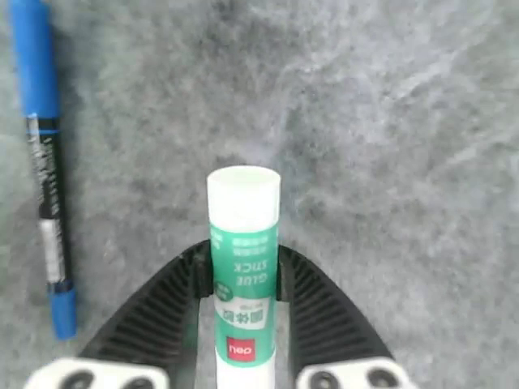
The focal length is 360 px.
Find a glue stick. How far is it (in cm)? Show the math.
Location: (244, 288)
Opposite edges: (214, 277), (276, 277)
Span in pixels = 276 - 214 = 62 px
Physical span ≈ 2.0 cm
Distance = focal length × physical span / span in pixels = 360 × 2.0 / 62 = 11.6 cm
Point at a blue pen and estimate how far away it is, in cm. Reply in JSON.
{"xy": [29, 14], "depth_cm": 12.5}
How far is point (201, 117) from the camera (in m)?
0.14
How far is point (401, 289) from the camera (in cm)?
16.7
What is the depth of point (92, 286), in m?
0.17
